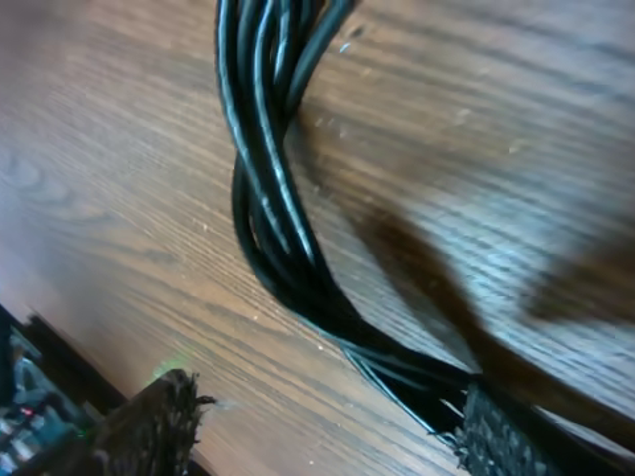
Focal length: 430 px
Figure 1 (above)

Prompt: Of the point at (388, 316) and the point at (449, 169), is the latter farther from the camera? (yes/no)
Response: No

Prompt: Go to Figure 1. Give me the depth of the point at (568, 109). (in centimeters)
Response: 7.7 cm

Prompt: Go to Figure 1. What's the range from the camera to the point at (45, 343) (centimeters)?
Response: 40.5 cm

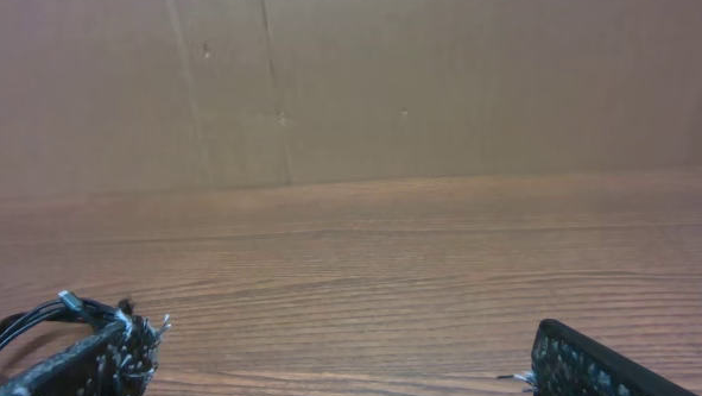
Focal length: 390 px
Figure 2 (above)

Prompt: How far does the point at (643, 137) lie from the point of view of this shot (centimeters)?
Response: 56.3 cm

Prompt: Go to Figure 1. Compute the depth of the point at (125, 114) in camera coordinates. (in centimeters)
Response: 16.9 cm

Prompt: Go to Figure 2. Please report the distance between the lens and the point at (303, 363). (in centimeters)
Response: 31.7 cm

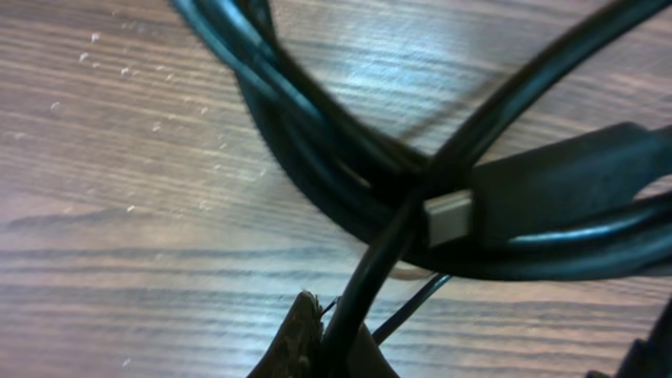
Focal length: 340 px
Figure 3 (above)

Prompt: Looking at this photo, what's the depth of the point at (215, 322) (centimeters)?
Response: 17.1 cm

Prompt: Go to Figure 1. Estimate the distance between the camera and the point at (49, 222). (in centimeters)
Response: 28.1 cm

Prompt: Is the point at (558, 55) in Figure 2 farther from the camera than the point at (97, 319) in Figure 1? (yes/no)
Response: Yes

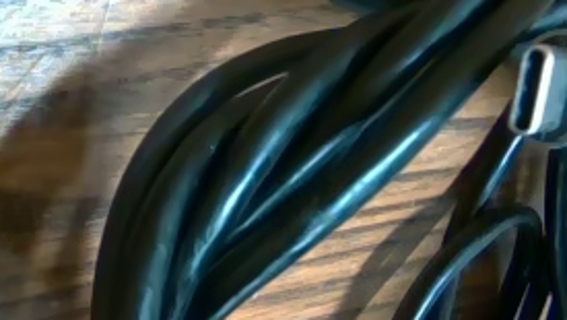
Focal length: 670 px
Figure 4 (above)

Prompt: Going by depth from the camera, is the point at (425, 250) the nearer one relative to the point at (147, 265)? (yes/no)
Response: No

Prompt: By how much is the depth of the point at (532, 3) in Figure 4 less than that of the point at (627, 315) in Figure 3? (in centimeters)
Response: 5.9 cm

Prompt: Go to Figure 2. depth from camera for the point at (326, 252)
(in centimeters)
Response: 45.7 cm

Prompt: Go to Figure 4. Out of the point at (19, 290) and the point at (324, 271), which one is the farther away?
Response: The point at (324, 271)

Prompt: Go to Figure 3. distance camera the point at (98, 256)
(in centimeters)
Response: 17.0 cm

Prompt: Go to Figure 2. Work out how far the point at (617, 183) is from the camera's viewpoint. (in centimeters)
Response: 54.0 cm

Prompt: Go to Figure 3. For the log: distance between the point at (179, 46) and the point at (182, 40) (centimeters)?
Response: 0.3 cm

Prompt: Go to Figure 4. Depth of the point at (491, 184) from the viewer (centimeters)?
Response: 14.4 cm

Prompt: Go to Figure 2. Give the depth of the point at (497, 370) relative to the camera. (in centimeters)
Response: 29.3 cm

